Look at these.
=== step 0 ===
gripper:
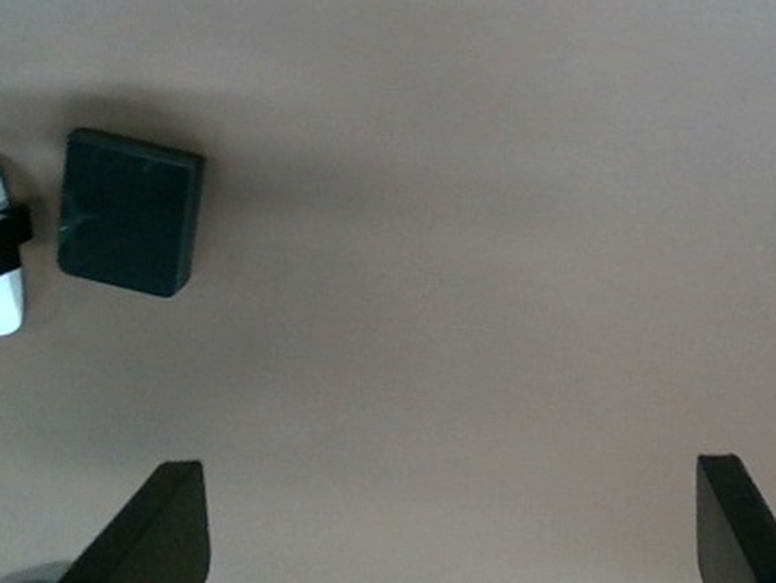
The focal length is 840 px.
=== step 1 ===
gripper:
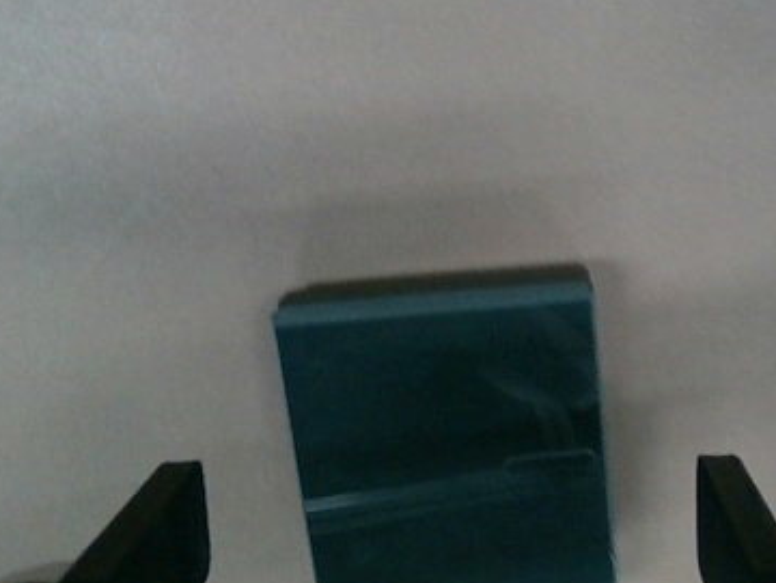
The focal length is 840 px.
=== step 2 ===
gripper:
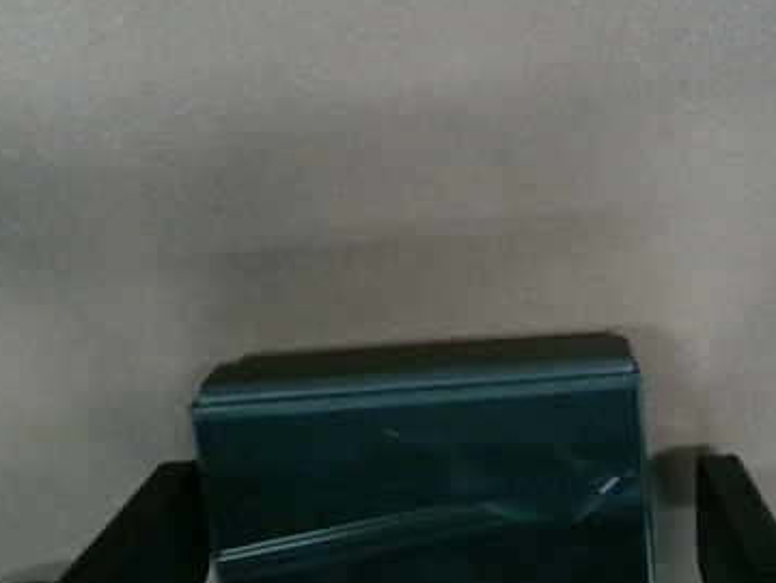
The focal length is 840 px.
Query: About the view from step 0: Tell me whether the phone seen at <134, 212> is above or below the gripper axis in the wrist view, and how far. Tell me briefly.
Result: 0.3 cm up in the tool frame.
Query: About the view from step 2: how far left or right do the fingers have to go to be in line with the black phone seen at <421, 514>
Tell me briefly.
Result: Probably 0.3 cm left.
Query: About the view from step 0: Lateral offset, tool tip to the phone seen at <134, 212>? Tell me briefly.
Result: 18.9 cm left or so.
